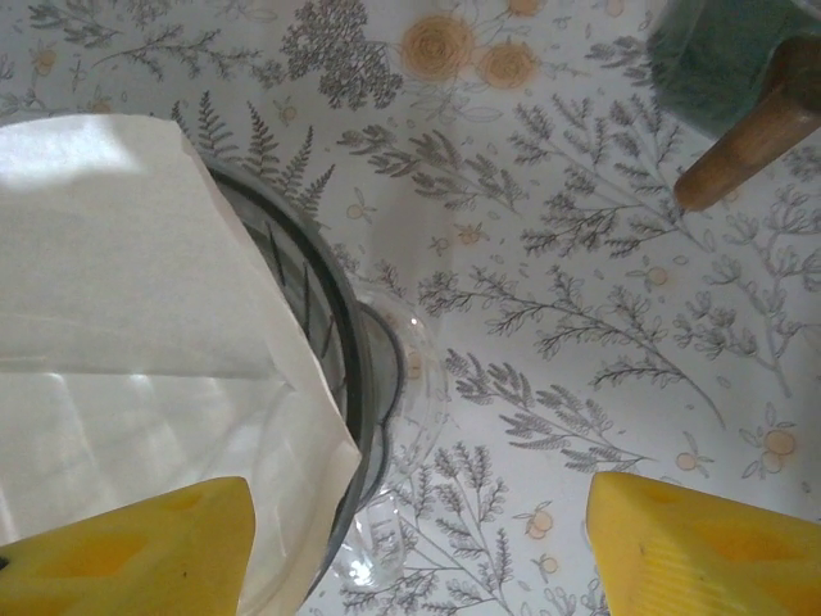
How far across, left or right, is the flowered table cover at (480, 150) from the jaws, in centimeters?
Right: 3.6 cm

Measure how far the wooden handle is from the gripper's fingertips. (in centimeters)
17.2 cm

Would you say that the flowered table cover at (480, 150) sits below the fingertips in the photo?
No

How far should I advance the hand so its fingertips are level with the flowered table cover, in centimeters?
21.1 cm

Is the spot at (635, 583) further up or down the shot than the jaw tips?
Down

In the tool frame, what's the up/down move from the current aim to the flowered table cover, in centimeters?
Up: 3.4 cm

